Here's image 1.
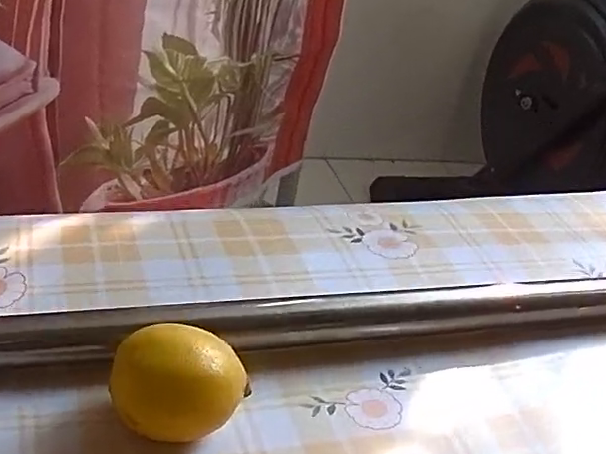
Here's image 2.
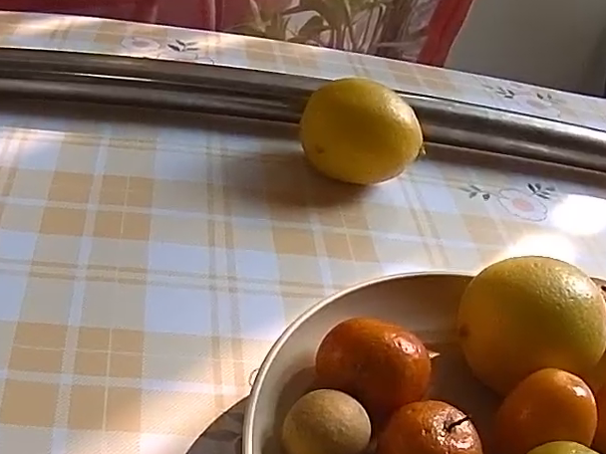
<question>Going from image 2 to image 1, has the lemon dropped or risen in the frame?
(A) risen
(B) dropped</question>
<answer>B</answer>
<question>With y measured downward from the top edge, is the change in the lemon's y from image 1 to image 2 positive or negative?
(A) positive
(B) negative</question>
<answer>B</answer>
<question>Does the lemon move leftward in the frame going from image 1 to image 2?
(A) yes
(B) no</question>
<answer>B</answer>
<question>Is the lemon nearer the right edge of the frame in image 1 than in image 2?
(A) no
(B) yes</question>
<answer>A</answer>
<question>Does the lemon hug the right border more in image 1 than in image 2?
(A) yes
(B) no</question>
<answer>B</answer>
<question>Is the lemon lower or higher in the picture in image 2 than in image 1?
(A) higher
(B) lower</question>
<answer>A</answer>
